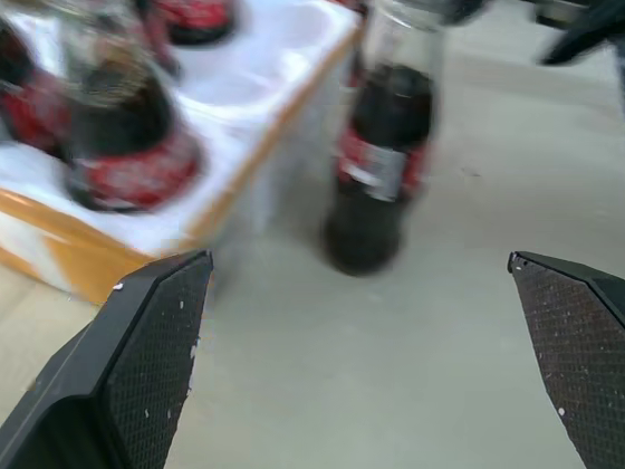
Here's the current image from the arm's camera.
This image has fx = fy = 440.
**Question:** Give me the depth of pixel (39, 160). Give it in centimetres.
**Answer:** 20.0

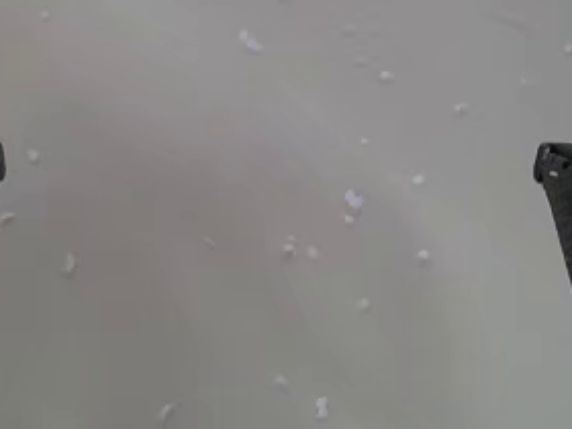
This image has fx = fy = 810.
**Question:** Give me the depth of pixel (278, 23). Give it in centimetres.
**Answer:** 20.6

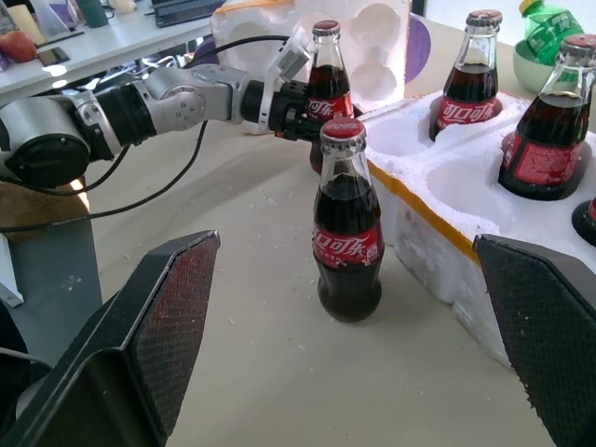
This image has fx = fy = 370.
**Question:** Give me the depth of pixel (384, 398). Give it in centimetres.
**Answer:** 27.6

